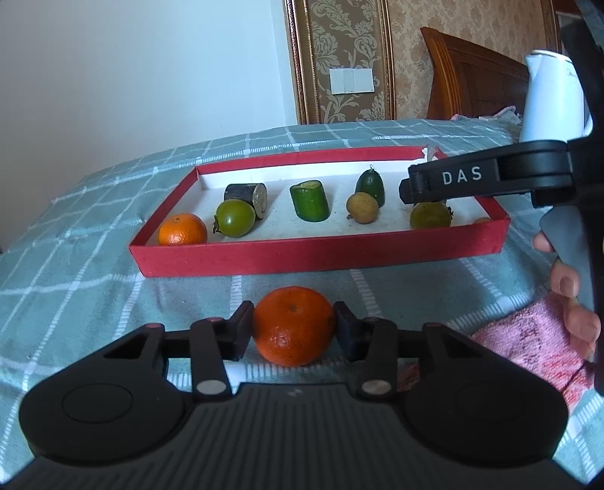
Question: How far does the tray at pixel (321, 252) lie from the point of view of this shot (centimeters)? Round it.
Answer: about 19 centimeters

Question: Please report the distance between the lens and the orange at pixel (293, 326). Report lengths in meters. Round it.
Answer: about 0.12 meters

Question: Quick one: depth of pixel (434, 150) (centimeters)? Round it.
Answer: about 32 centimeters

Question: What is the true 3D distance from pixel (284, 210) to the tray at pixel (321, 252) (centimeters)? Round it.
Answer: about 10 centimeters

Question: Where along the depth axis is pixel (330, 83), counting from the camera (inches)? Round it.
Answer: about 31 inches

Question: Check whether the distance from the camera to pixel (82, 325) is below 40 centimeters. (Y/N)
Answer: Y

